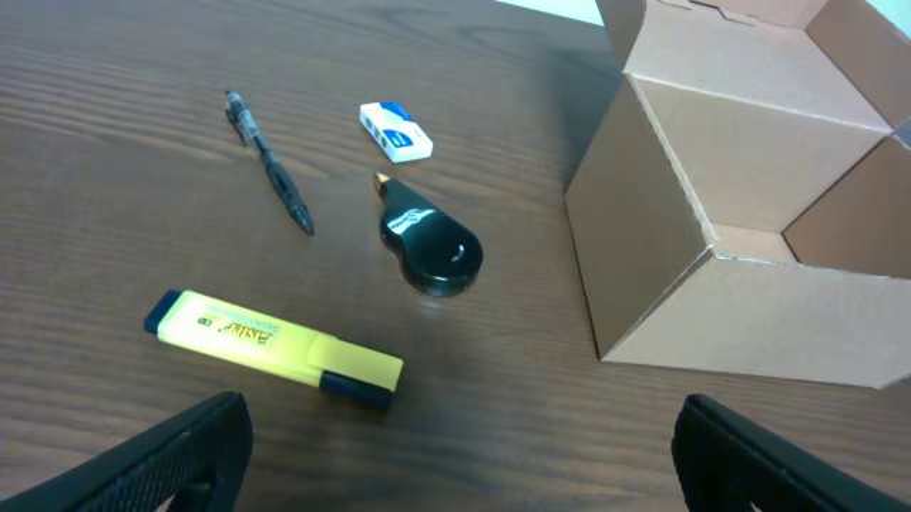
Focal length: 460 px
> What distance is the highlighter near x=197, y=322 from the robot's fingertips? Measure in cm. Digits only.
16.1
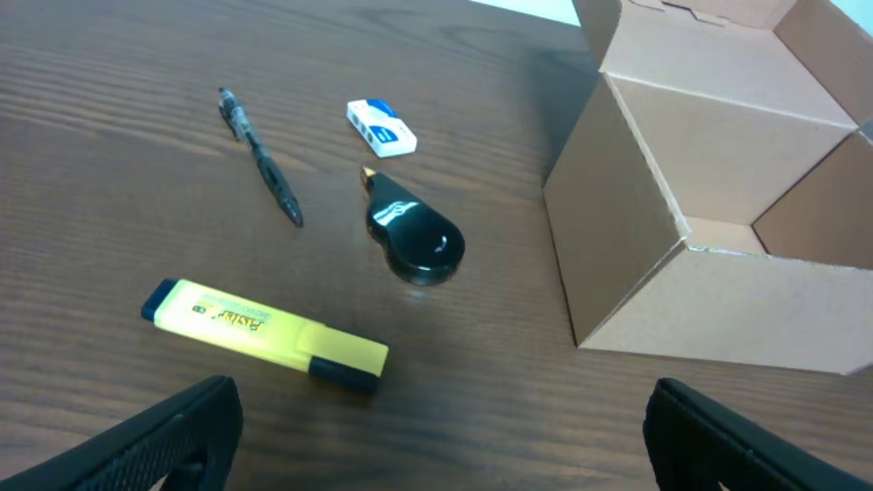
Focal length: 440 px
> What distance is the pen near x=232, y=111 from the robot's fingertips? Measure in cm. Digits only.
28.7
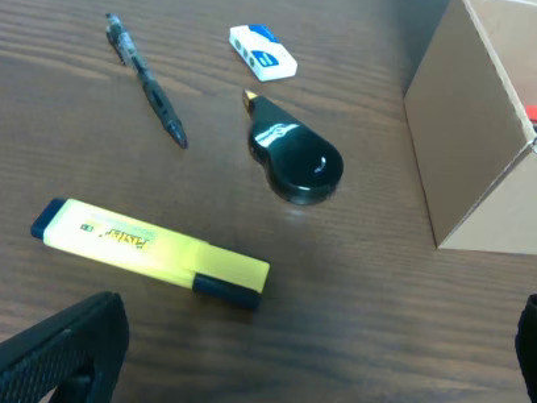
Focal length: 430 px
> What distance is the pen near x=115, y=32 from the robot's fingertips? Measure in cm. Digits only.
29.1
